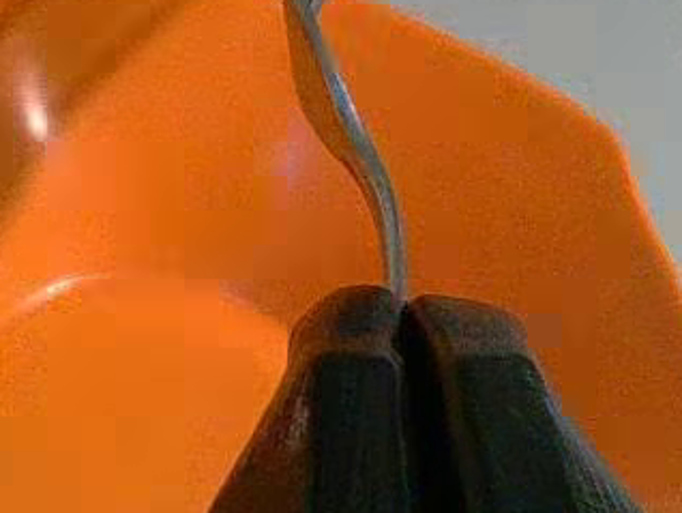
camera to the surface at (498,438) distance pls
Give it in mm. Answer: 67 millimetres
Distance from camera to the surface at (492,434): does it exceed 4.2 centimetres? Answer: Yes
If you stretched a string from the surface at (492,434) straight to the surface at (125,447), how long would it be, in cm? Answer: 10.8 centimetres
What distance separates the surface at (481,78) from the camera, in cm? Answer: 17.5 centimetres
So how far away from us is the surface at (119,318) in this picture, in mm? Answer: 174 millimetres
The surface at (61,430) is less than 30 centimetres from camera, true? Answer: Yes
